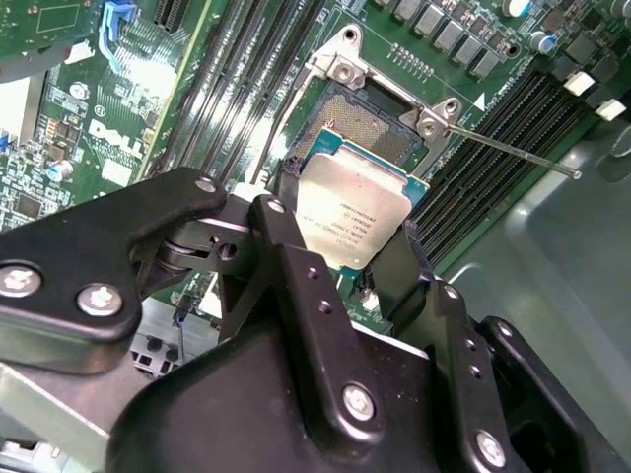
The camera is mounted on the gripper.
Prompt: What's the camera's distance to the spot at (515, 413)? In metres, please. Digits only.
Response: 0.099

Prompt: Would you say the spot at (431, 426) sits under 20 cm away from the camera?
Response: yes

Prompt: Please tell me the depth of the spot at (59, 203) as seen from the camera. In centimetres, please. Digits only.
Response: 21.0

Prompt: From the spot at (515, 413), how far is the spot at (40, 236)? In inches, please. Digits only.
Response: 4.4

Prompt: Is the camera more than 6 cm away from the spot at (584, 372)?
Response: yes

